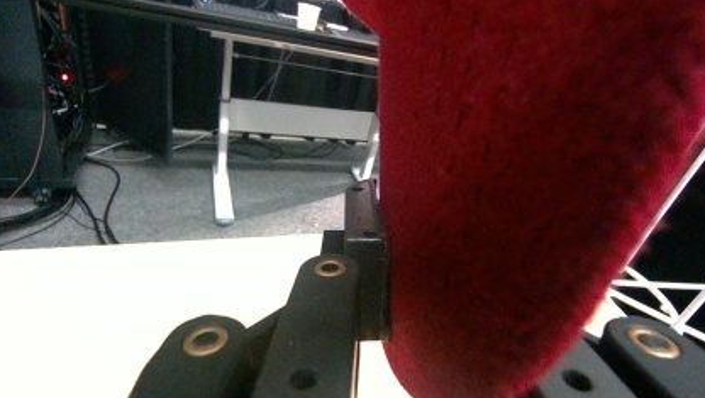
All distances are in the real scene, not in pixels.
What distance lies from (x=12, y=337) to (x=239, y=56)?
1.363 meters

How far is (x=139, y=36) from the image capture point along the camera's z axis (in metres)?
1.342

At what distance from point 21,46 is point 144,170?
0.626 meters

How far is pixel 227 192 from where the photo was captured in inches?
59.79

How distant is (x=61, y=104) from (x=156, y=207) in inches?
18.99

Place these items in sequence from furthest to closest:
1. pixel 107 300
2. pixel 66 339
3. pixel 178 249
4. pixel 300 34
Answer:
pixel 300 34
pixel 178 249
pixel 107 300
pixel 66 339

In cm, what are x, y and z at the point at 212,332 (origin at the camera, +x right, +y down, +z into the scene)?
(-2.3, 2.2, 6.1)

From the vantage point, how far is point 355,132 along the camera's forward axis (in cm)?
184.1

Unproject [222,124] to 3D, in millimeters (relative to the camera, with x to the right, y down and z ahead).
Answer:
(-536, -309, 1521)

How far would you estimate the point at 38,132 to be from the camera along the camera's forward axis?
1.160 metres

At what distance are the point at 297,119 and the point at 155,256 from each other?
1.336 metres

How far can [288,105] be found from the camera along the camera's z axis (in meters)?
1.644

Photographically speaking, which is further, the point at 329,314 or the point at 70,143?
the point at 70,143

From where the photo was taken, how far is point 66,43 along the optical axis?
135.6 centimetres

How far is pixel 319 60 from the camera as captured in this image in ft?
5.285

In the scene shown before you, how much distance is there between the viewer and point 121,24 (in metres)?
1.369

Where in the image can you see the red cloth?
(539,165)

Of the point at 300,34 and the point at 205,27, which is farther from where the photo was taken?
the point at 300,34
